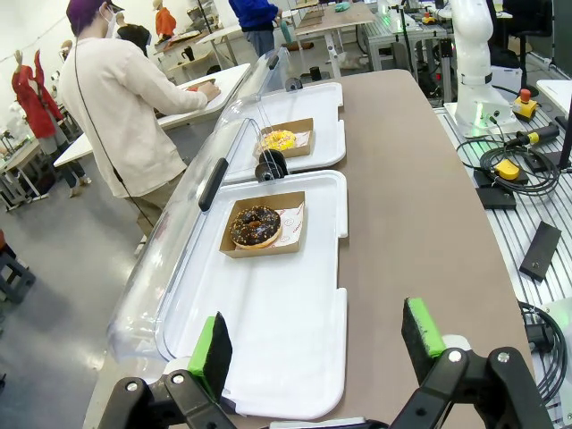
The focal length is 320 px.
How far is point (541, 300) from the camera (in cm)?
46.1
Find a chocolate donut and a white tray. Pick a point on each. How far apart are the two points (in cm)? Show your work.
Chocolate donut: at (255, 228), depth ≈ 56.2 cm
White tray: at (282, 306), depth ≈ 46.2 cm
Offset across the image ≈ 12.1 cm
Depth offset = 56.2 - 46.2 = 10.0 cm
Distance = √(offset across the image² + depth offset²) = √(12.1² + 10.0²) = 15.7 cm
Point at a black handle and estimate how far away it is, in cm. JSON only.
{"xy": [217, 174], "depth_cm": 40.0}
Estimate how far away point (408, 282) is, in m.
0.437
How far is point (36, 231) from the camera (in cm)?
281.9
